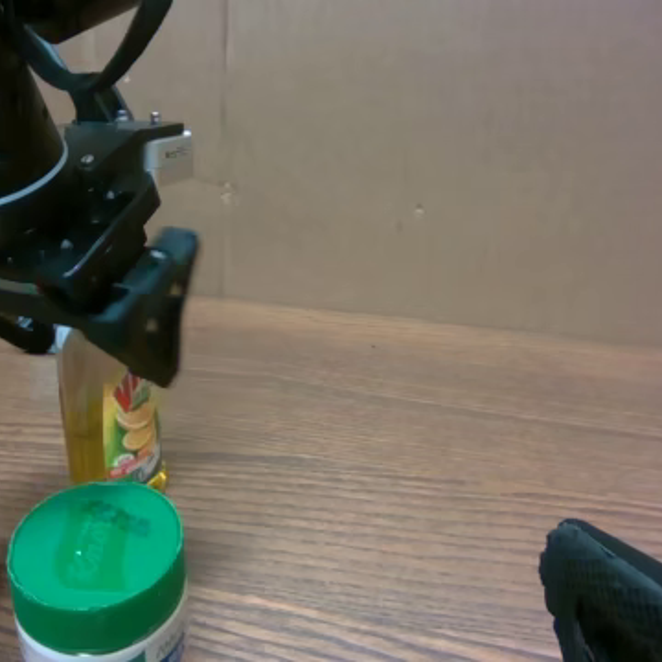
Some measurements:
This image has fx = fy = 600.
Which way must you shift to be aligned with the jar at pixel (94, 552): left or right?
For the jar at pixel (94, 552), it's left.

vertical distance from gripper axis to the jar at pixel (94, 552) (tool frame)? Roughly is fine.
Target offset 4 inches down.

